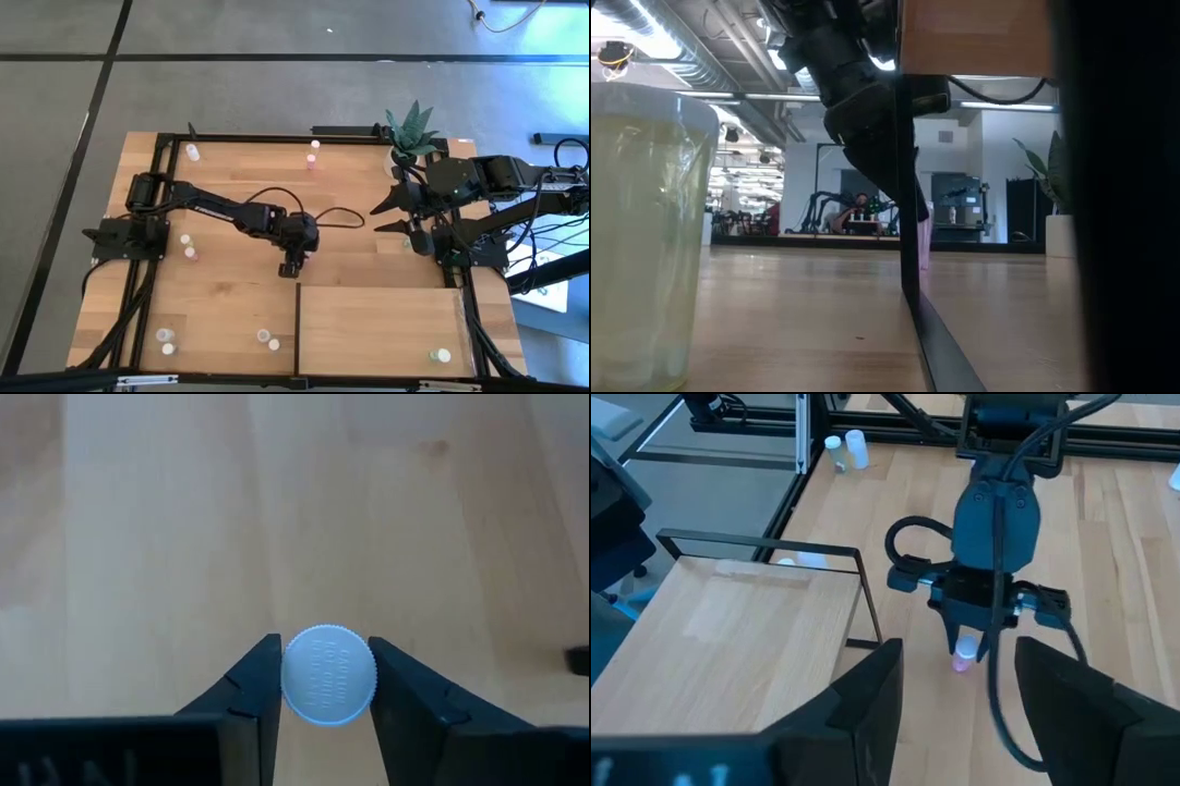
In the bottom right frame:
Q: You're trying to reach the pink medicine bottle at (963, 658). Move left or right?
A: right
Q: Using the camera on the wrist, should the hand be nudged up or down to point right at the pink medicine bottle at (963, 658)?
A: down
